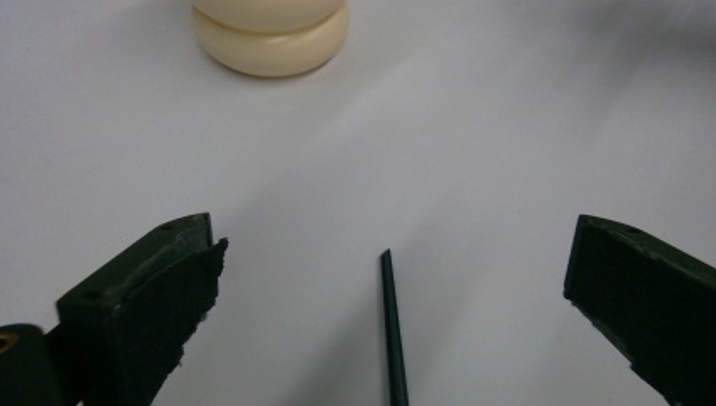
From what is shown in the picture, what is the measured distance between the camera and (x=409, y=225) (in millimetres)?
198

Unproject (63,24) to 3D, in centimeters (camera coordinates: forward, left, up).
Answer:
(25.3, 20.5, 12.4)

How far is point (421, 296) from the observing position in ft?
0.59

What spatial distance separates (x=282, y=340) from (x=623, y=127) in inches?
10.07

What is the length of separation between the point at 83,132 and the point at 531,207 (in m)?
0.26

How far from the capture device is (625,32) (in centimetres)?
29.8

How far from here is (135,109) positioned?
221 millimetres

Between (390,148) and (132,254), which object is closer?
(132,254)

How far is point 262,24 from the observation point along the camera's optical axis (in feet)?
0.66

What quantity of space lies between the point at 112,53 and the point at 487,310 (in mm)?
281

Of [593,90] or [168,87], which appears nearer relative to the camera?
[168,87]

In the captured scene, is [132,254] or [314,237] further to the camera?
[314,237]

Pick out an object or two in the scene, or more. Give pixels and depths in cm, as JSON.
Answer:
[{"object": "holder", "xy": [271, 32], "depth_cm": 20.9}]

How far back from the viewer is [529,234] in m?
0.20

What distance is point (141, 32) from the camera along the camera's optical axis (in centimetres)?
25.4

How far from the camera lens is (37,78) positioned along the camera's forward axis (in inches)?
8.95

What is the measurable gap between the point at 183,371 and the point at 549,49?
318mm

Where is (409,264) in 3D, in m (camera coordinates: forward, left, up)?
(0.187, -0.026, -0.031)
